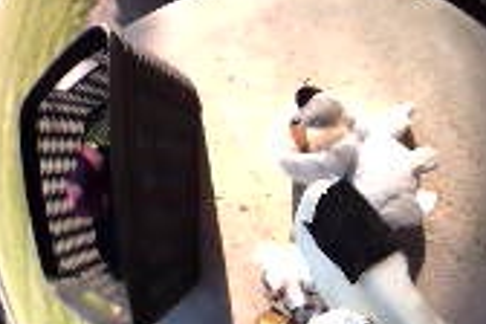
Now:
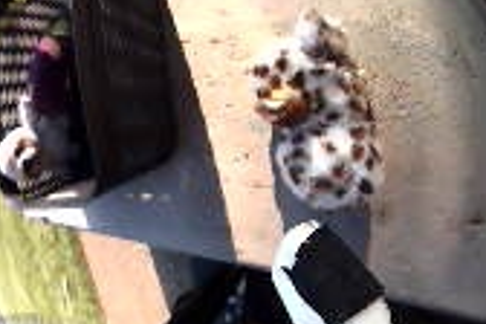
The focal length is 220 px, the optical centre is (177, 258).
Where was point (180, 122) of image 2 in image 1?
[203, 253]
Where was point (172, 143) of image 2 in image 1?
[194, 277]
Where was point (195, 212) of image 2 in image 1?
out of view
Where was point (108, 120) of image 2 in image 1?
[146, 294]
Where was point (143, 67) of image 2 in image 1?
[176, 225]
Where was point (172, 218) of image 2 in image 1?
[189, 321]
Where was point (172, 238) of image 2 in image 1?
out of view
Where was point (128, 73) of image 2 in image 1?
[163, 240]
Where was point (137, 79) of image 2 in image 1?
[170, 240]
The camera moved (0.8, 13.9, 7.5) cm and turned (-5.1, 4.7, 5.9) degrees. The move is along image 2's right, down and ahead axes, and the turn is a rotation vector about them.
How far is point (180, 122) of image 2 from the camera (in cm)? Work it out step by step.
In image 1: (203, 253)
Lens distortion: too large to triangulate
Depth ≈ 24.6 cm
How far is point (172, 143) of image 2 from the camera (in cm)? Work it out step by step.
In image 1: (194, 277)
Lens distortion: too large to triangulate
Depth ≈ 25.6 cm
